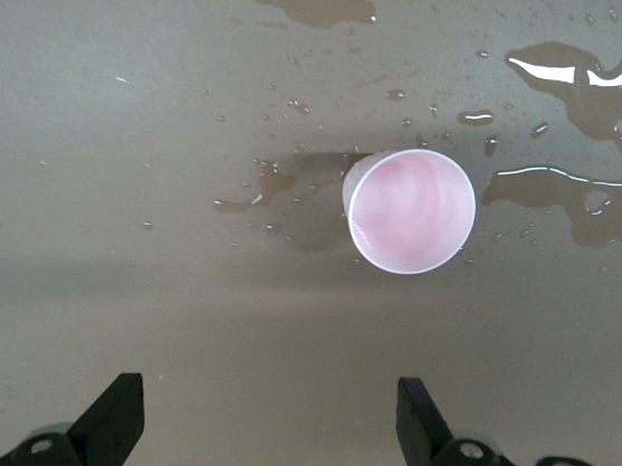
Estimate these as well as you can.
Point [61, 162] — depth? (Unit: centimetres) approximately 31.0cm
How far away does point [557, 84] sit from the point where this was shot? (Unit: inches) approximately 13.1in
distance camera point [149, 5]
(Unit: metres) approximately 0.289m
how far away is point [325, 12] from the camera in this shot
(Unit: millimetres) approximately 303mm
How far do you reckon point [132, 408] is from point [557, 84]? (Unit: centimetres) approximately 35.7cm
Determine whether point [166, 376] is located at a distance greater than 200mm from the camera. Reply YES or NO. YES
